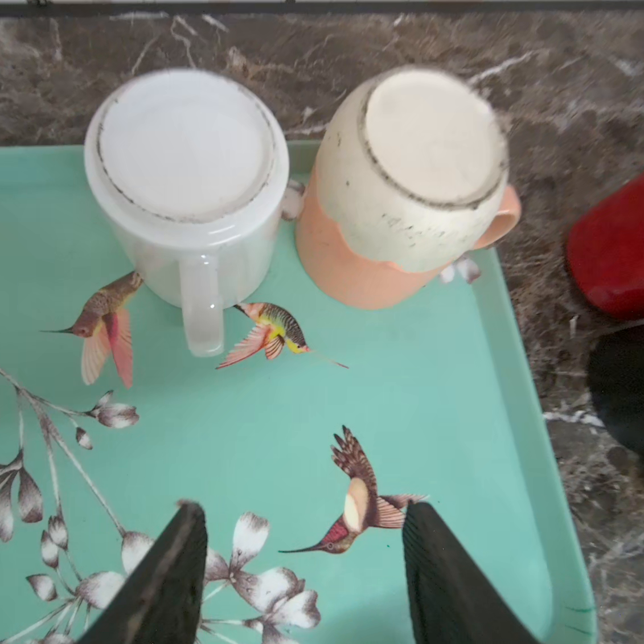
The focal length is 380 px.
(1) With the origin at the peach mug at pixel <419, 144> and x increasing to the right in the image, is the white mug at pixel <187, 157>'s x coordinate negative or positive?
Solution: negative
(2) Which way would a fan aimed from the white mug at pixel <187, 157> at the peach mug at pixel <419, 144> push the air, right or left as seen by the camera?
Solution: right
